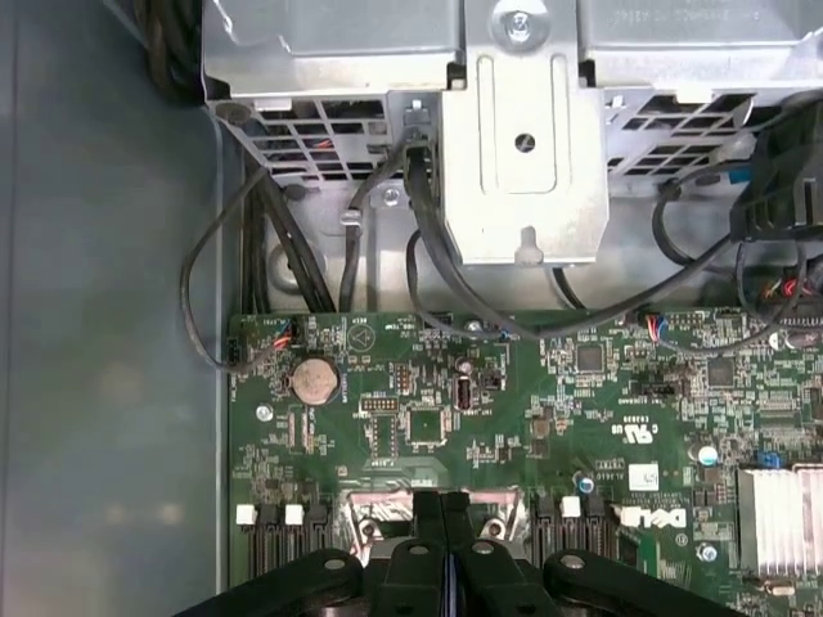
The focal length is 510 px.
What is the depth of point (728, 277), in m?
0.223
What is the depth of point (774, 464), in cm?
21.6
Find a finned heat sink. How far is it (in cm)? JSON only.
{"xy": [777, 514], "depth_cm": 21.3}
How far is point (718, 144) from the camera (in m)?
0.199
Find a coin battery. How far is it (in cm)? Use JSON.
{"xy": [315, 379], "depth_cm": 22.3}
